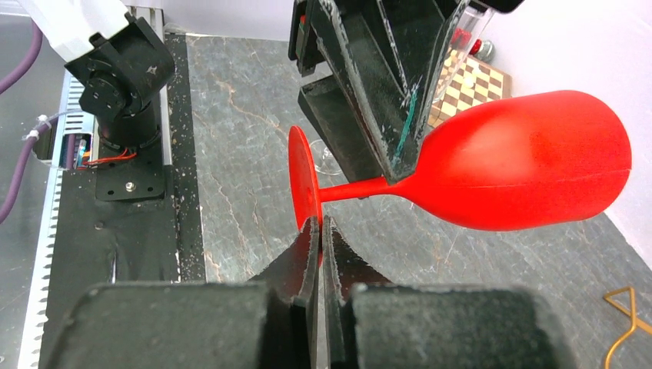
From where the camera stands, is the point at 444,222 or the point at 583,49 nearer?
the point at 444,222

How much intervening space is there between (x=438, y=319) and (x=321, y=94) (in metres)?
0.18

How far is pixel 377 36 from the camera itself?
0.477 ft

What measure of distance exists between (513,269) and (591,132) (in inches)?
14.86

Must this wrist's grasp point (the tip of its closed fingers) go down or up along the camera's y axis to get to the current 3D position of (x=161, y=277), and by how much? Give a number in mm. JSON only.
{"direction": "down", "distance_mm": 78}

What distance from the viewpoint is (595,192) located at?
6.51 inches

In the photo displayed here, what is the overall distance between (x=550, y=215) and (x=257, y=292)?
18.8 cm

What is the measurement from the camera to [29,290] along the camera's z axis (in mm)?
305

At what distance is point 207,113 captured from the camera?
49.1 centimetres

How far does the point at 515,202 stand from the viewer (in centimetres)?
16.7

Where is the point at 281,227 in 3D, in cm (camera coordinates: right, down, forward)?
(-5.3, 5.3, 41.5)

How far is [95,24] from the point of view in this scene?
0.30 meters

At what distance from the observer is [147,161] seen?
0.41 metres

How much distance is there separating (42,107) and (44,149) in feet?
0.23

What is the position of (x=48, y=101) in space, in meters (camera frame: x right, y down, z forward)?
(-0.358, -0.110, 0.426)

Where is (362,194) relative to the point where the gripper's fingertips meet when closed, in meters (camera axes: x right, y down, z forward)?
(0.021, -0.012, 0.027)

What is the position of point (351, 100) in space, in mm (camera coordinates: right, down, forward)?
(12, -37, 146)

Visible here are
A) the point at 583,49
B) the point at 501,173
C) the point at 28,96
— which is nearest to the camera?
the point at 501,173

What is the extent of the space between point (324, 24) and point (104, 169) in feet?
1.18

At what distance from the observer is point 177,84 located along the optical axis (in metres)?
0.51

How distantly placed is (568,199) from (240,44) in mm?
587

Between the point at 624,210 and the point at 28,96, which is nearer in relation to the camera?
the point at 28,96

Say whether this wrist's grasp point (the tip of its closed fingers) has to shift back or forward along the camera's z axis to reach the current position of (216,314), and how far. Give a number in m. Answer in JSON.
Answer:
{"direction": "back", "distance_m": 0.117}

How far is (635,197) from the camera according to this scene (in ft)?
1.90

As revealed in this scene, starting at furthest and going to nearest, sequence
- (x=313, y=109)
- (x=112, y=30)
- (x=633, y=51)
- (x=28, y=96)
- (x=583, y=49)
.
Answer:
1. (x=583, y=49)
2. (x=633, y=51)
3. (x=28, y=96)
4. (x=112, y=30)
5. (x=313, y=109)

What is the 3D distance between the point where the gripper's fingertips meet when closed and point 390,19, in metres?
0.10

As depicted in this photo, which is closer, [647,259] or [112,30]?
[112,30]
